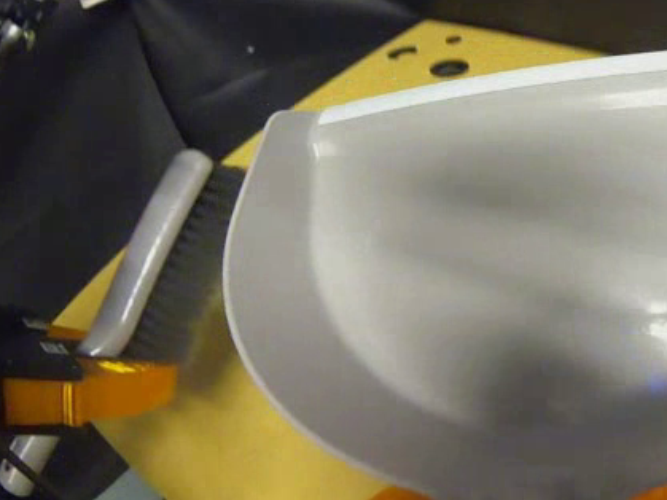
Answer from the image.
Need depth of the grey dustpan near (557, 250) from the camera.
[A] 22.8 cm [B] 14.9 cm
B
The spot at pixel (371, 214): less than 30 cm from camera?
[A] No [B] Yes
B
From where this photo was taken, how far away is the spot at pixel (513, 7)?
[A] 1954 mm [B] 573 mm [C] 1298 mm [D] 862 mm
B
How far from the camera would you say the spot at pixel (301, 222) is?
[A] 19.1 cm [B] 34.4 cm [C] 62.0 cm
A
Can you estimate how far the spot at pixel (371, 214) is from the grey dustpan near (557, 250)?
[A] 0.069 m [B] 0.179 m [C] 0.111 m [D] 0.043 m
A
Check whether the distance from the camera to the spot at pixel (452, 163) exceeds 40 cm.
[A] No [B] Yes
A
